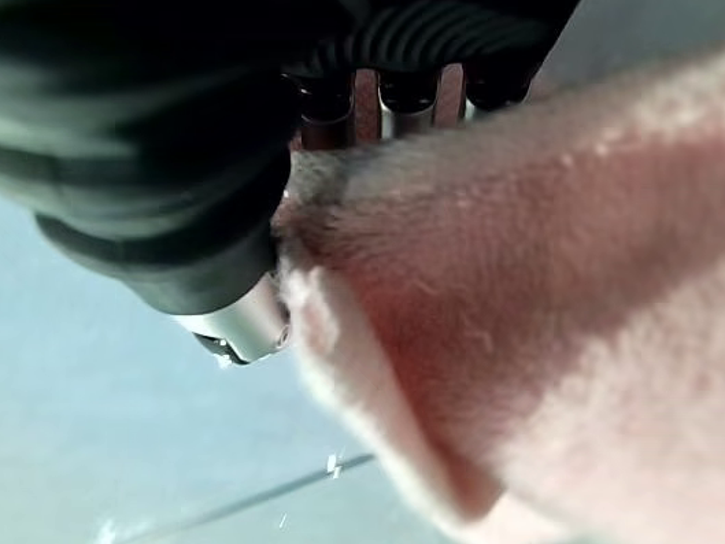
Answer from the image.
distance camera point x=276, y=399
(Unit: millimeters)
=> 373 mm
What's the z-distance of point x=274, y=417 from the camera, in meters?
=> 0.385 m
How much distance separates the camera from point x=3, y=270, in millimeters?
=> 306 mm
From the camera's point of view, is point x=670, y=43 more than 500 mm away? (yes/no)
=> no
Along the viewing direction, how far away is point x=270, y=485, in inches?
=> 17.1 in
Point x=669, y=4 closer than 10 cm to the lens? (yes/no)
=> no
